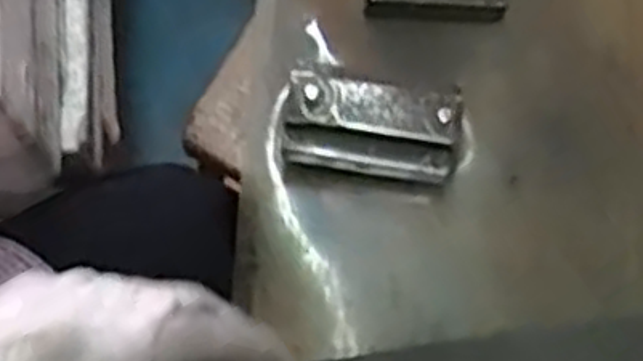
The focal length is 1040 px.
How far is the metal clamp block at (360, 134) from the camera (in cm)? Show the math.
Endpoints: (281, 113), (461, 142)
Real size ≈ 7.6 cm
Size in pixels = sqrt((461 - 281)^2 + (142 - 113)^2) = 182 px
Distance = focal length * real size / size in pixels = 1040 * 7.6 / 182 = 43.4 cm
